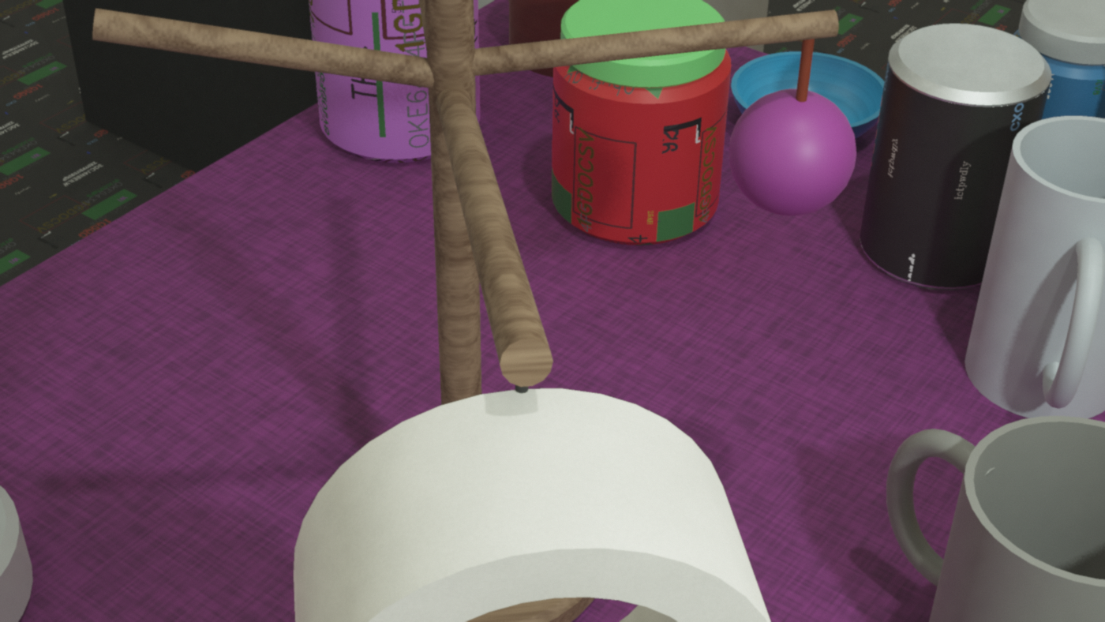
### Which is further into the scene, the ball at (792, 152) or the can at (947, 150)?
The can

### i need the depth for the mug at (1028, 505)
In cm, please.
Approx. 56.4 centimetres

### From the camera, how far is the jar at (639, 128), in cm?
Approx. 74.3 centimetres

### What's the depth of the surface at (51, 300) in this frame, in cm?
Approx. 74.9 centimetres

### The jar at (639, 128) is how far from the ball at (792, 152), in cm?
Approx. 23.7 centimetres

